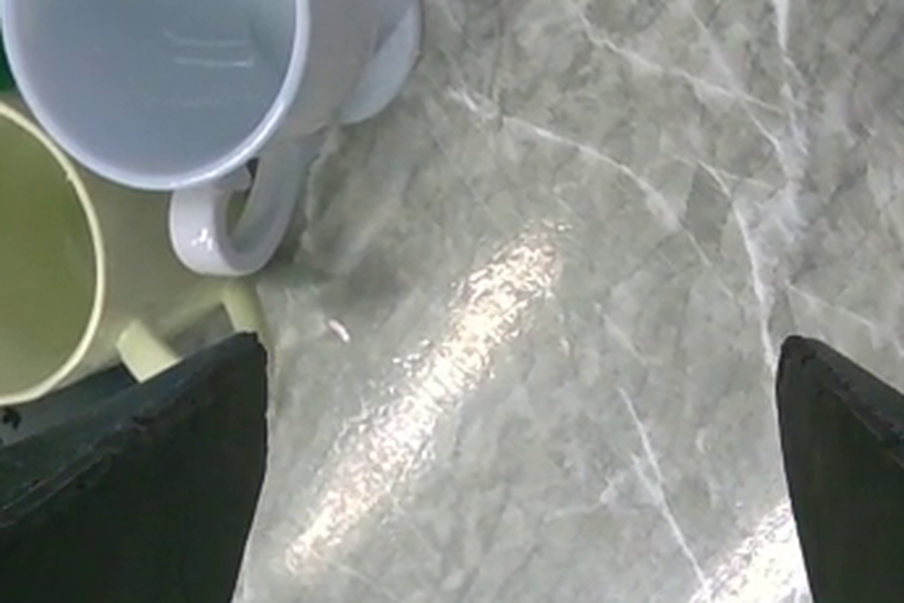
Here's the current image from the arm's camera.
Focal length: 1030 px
> If the photo were rotated 180 degrees, which side would the white mug end up on, right or left?
1) left 2) right
2
> Compared with the left side of the image, does the right side show more or less of the white mug?
1) less 2) more
1
